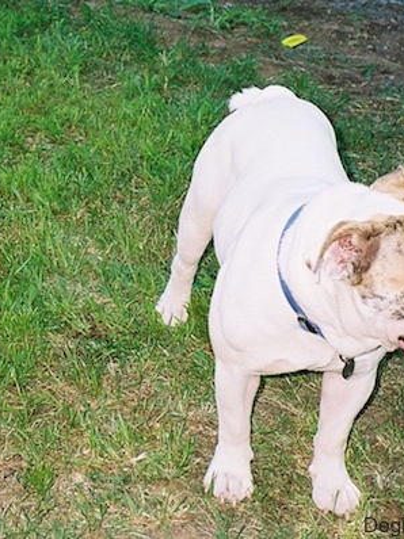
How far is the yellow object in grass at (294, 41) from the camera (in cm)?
628.5
